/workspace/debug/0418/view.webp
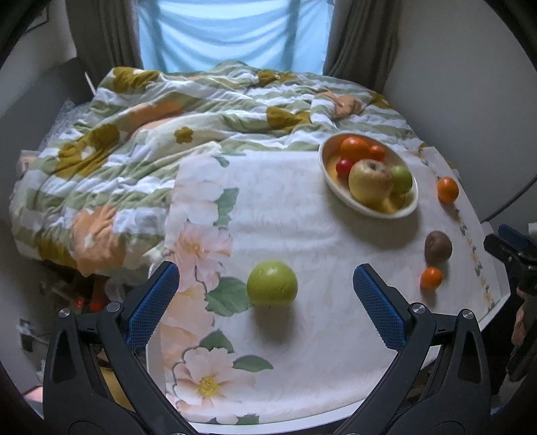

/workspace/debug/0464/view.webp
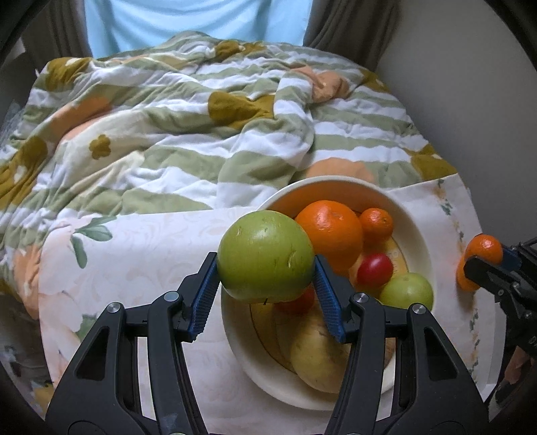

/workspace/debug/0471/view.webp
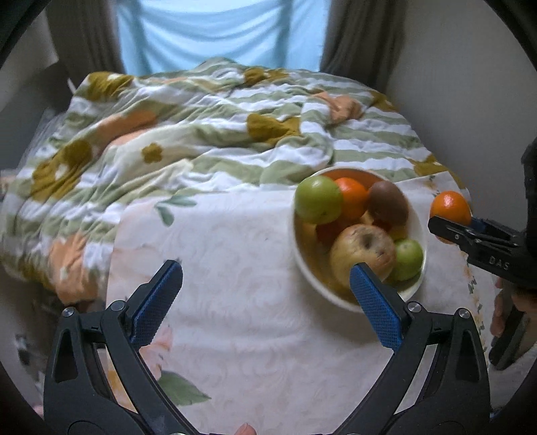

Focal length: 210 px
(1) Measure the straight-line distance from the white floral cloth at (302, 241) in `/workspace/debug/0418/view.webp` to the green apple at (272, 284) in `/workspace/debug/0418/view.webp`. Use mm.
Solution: 95 mm.
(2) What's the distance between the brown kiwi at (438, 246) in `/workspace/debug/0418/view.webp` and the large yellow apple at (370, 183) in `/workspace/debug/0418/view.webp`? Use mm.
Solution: 158 mm.
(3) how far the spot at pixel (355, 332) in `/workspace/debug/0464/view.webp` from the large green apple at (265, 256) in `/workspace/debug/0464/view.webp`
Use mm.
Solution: 51 mm.
